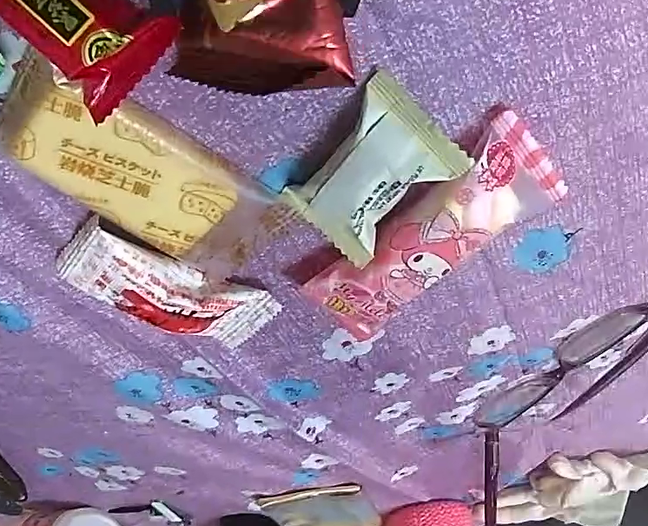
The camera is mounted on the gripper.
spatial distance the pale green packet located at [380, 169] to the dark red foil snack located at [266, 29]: 5 cm.
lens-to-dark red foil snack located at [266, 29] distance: 10 cm.
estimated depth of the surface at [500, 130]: 15 cm.
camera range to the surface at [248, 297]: 19 cm.
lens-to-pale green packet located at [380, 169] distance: 14 cm.
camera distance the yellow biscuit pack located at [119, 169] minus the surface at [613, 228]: -5 cm.
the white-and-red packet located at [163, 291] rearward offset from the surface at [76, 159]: 3 cm.
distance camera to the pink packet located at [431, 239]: 16 cm.
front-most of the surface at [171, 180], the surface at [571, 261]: The surface at [171, 180].
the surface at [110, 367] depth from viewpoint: 23 cm.
